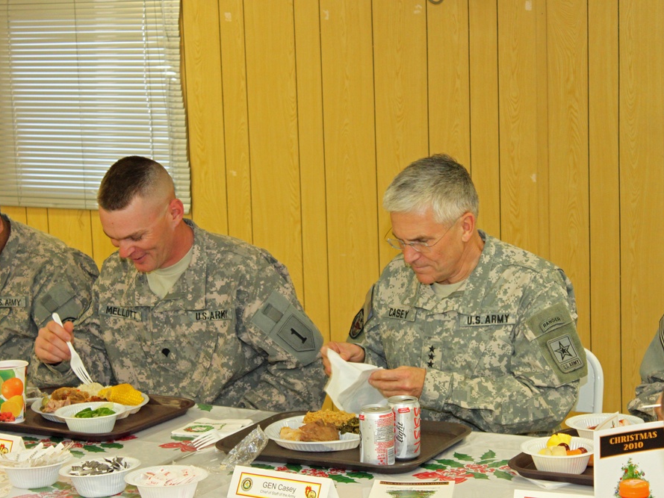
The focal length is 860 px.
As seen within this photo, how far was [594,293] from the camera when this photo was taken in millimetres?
3982

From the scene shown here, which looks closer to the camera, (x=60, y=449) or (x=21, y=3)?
(x=60, y=449)

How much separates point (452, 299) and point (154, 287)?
1141 millimetres

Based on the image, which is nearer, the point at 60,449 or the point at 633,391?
the point at 60,449

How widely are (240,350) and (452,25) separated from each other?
1903mm

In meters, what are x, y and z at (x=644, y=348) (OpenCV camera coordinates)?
(1.42, 0.45, 3.91)

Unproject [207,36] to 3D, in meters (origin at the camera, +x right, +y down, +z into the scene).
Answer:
(-0.65, -1.11, 4.53)

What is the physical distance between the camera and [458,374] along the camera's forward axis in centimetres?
259

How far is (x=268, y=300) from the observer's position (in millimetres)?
3136

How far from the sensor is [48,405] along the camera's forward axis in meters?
2.56

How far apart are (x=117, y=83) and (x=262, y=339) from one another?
90.4 inches

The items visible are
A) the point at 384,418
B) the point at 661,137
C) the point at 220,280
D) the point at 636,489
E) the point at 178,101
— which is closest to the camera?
the point at 636,489

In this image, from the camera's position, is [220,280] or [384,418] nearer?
[384,418]

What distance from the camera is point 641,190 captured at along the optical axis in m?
3.84

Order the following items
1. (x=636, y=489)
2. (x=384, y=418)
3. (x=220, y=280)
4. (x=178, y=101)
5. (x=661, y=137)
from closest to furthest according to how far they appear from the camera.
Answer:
(x=636, y=489)
(x=384, y=418)
(x=220, y=280)
(x=661, y=137)
(x=178, y=101)

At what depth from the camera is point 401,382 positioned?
2420 mm

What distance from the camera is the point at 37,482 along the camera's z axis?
209 centimetres

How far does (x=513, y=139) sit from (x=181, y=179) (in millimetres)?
1780

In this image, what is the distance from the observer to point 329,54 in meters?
4.29

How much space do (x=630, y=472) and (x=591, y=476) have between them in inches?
8.3

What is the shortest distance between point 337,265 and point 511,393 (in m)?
2.01

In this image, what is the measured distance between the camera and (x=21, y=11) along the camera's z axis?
4935mm

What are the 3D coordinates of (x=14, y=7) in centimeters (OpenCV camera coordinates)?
(-182, -139, 494)
